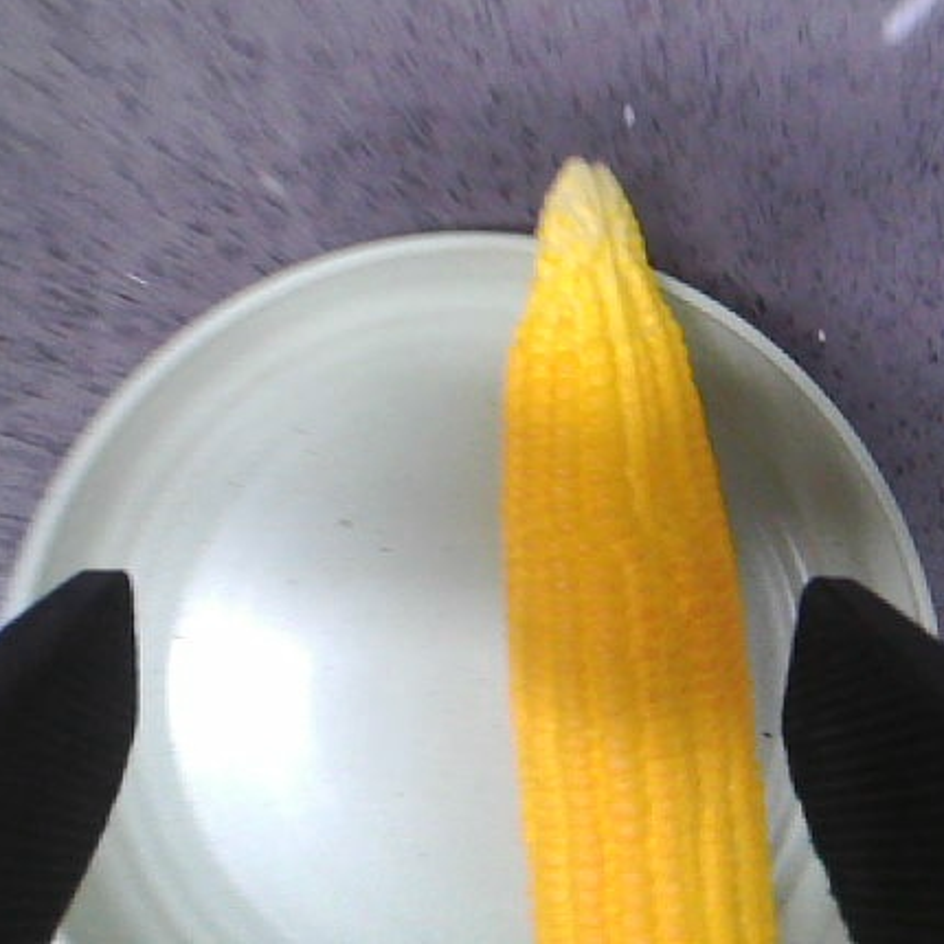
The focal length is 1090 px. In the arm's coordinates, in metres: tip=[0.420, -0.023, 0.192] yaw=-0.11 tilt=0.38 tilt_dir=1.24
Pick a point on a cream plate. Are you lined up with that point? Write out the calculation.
Cream plate: pixel (286, 481)
Spot straight below the gripper: (418, 508)
Gap right in the picture ≈ -0.031 m
Gap up in the picture ≈ 0.007 m
Picture right, in the arm's axes = (cos(yaw), sin(yaw)) = (cos(-0.11), sin(-0.11)) = (0.994, -0.110)
Picture up, in the arm's axes = (-sin(yaw), cos(yaw)) = (0.110, 0.994)
Move = gap right * picture right + gap up * picture up = -0.031 * (0.994, -0.110) + 0.007 * (0.110, 0.994) = (-0.030, 0.010) m
New position = tip + move = (0.420, -0.023) + (-0.030, 0.010) = (0.390, -0.013) m
Length of the move = sqrt((-0.030)^2 + 0.010^2) = 0.032 m
Lined up (within 0.02 m)? 0.032 >= 0.02, so no
